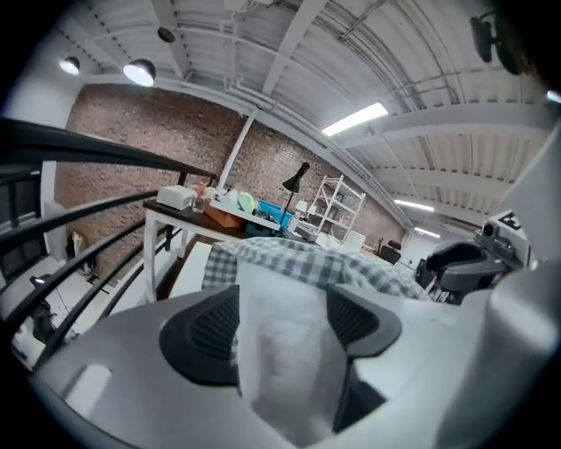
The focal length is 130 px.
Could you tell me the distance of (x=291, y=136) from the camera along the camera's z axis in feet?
8.818

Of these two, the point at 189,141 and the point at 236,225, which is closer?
the point at 236,225

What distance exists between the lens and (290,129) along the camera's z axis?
2.638 m

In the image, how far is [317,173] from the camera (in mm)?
3154

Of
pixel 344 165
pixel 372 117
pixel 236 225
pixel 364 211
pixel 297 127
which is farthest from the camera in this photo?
pixel 364 211

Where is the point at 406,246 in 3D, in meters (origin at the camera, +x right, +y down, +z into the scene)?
(4.928, 1.033, 4.184)

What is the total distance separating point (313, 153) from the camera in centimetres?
298.0

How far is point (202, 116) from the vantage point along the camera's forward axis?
6.632 ft

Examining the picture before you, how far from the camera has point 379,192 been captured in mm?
3808

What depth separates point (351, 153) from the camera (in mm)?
3164

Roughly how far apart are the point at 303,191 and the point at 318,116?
1.738m

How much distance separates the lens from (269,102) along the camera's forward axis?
6.290 ft

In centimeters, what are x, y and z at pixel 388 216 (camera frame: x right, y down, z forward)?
(420.9, -20.8, 453.1)

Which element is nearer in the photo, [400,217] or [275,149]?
[275,149]

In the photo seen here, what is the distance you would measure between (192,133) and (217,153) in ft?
2.263

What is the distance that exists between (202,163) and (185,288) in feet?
9.323

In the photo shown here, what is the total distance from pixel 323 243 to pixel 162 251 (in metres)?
1.587

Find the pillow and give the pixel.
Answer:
(286, 351)
